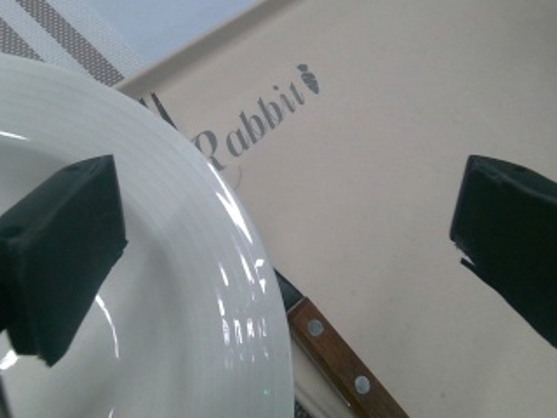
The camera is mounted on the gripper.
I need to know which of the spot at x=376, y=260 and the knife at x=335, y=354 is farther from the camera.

The farther one is the spot at x=376, y=260.

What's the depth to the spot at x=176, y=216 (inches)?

Around 5.1 in.

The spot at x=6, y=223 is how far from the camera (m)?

It's 0.062 m away.

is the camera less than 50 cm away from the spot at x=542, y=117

yep

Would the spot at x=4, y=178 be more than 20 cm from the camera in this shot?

nope

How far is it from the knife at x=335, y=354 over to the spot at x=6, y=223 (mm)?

I'd say 117 mm.

